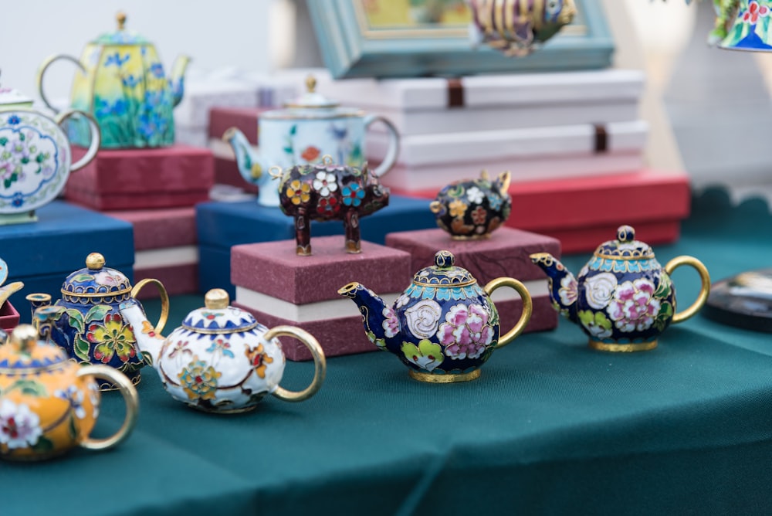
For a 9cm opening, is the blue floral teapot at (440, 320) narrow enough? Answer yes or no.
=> Yes.
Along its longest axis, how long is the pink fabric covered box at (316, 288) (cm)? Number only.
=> 6.7
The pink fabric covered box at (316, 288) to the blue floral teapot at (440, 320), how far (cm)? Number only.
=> 6.4
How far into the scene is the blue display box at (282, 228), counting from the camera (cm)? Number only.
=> 72.7
